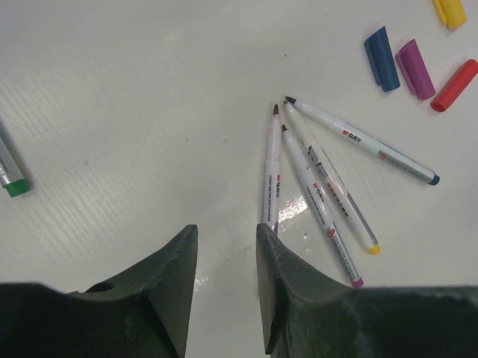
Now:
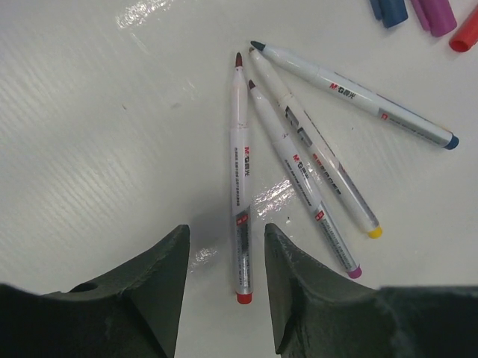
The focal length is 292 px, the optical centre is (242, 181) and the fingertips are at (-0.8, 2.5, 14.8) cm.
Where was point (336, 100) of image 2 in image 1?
[347, 143]
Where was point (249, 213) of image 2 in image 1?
[277, 228]
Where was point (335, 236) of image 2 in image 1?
[343, 250]
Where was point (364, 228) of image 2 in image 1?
[366, 245]
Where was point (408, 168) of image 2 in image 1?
[400, 199]
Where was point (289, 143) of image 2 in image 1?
[310, 174]
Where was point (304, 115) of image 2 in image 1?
[322, 153]
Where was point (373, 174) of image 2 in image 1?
[373, 202]
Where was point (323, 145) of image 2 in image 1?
[335, 176]
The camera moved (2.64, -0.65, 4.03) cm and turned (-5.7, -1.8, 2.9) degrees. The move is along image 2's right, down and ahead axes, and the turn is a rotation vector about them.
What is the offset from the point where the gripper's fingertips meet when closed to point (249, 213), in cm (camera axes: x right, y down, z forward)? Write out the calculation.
Match in image 1: (277, 228)
Lens distortion: small
Without the rotation = (277, 228) rotated by (5.7, 1.8, -2.9) degrees = (288, 197)
Parallax in x = 288 − 249 = 39 px
Pixels from centre = 288 − 242 = 46 px
Depth = (focal length × move right − pixels from centre × move ahead) ÷ parallax = (292 × 2.64 − 46 × 4.03) ÷ 39 = (770.88 − 185.38) ÷ 39 = 585.5 ÷ 39 = 15.0 cm
Right of the camera = (x − centre x) × depth ÷ focal length = (249 − 242) × 15.0 ÷ 292 = 0.4 cm
Down from the camera = (y − centre y) × depth ÷ focal length = (213 − 181) × 15.0 ÷ 292 = 1.6 cm
From the fingertips = (right, down, depth) − fingertips = (0.4, 1.6, 15.0) − (-0.8, 2.5, 14.8) = (1.2, -0.9, 0.2) cm
If I closed now, would that point be between the fingertips? maybe
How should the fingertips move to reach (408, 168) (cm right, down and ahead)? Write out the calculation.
Match in image 1: (400, 199)
Lens distortion: small
Without the rotation = (400, 199) rotated by (5.7, 1.8, -2.9) degrees = (412, 162)
Parallax in y = 162 − 168 = -6 px, too small to triangulate
Estimated depth ≈ 17.7 cm
Right of the camera = (x − centre x) × depth ÷ focal length = (408 − 242) × 17.7 ÷ 292 = 10.1 cm
Down from the camera = (y − centre y) × depth ÷ focal length = (168 − 181) × 17.7 ÷ 292 = -0.8 cm
From the fingertips = (right, down, depth) − fingertips = (10.1, -0.8, 17.7) − (-0.8, 2.5, 14.8) = (10.9, -3.3, 2.9) cm
If I closed now, would that point be between the fingertips? no
